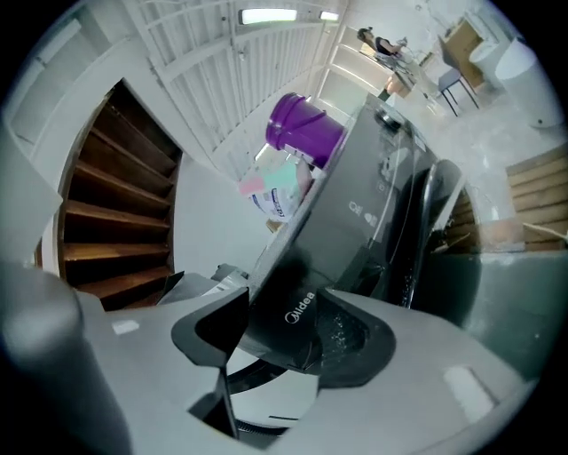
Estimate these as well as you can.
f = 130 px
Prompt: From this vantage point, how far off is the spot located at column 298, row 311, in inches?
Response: 5.4 inches.

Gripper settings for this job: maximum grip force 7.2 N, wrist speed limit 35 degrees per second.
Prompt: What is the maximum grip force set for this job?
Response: 7.2 N

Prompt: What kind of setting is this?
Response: An indoor room with pale walls

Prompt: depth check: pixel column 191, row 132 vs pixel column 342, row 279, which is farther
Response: Pixel column 191, row 132.

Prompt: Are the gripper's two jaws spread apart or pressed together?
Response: The gripper's two jaws are spread apart.

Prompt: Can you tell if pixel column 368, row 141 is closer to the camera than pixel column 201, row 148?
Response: Yes.

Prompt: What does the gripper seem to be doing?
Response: Approaching a dark Midea appliance

